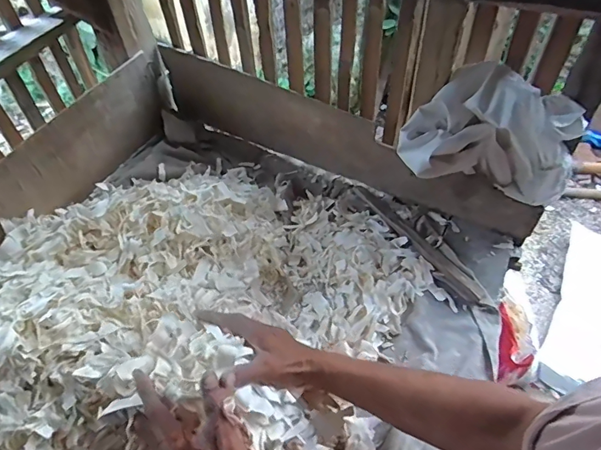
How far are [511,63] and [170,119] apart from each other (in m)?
0.661

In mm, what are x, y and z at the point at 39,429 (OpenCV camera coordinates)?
(-292, 230, 490)

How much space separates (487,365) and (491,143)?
32.5 centimetres

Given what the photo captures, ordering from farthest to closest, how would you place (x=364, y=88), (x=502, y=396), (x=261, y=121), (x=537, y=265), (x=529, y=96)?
(x=537, y=265), (x=261, y=121), (x=364, y=88), (x=529, y=96), (x=502, y=396)

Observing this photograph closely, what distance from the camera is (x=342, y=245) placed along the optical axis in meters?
0.724

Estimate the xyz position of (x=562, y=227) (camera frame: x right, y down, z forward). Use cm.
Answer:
(100.4, 1.0, 160.8)

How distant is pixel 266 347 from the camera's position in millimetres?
510

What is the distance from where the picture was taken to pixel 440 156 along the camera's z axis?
0.618 metres

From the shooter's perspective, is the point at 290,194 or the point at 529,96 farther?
the point at 290,194

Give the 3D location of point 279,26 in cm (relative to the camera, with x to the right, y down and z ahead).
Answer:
(-3.6, -34.8, 74.8)

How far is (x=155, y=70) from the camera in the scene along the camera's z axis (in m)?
0.917

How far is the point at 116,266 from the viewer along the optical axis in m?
0.642

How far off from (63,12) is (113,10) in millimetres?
84

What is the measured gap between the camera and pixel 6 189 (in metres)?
0.720

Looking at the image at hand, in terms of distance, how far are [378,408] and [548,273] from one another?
51.74 inches

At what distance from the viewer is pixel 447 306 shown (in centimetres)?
64.2

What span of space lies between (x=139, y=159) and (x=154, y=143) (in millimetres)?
64

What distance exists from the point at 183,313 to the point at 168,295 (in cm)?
3.9

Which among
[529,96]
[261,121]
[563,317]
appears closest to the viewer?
[529,96]

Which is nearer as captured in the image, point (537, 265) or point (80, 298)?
point (80, 298)

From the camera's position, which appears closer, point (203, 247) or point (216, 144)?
point (203, 247)

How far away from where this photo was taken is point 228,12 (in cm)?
77.8

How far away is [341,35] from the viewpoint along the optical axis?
0.715 meters
